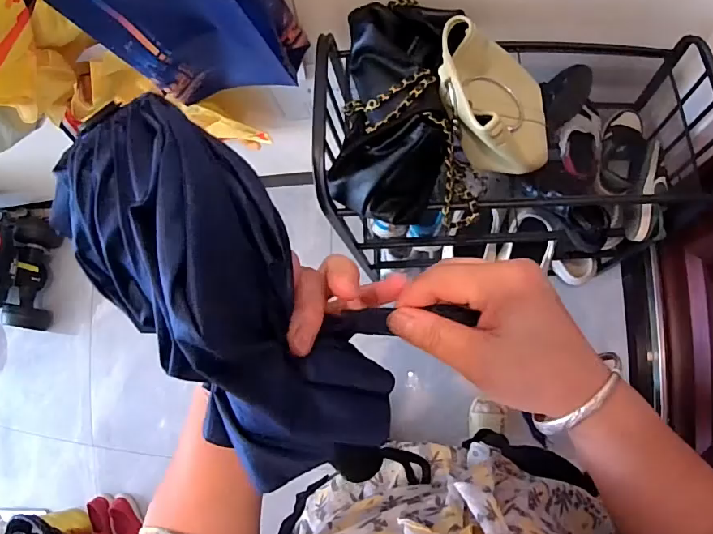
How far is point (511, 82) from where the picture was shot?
2.096 feet

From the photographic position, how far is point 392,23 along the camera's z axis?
0.601 metres

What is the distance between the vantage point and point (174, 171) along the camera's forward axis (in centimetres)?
16.4

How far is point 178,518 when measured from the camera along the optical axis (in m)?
0.297

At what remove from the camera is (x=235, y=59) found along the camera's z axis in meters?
0.722

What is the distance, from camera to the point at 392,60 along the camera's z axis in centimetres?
60.7

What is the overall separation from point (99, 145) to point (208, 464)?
22.3 cm

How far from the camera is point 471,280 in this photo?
0.248 metres

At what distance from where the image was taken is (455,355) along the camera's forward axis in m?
0.249

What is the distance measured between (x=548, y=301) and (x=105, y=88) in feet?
2.694

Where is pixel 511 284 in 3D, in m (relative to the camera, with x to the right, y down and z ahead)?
(0.077, 0.009, 0.239)

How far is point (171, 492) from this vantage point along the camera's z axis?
303 mm

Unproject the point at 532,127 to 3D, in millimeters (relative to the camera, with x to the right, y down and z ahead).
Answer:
(239, -191, 633)

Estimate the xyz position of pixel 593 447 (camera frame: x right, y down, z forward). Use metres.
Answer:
(0.131, 0.103, 0.244)
